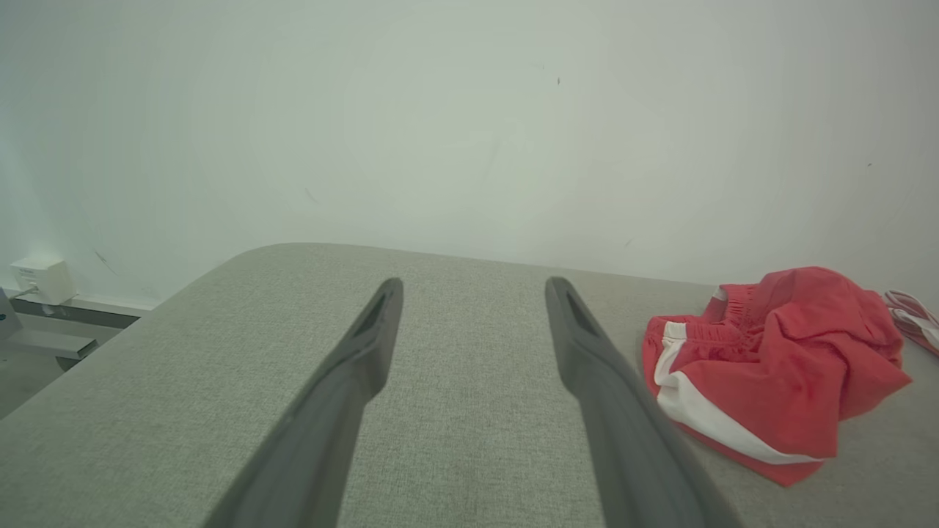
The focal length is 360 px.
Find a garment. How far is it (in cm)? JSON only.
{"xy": [764, 369], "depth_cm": 23.3}
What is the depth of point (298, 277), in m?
0.406
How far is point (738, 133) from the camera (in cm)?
56.7
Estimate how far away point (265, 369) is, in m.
0.272
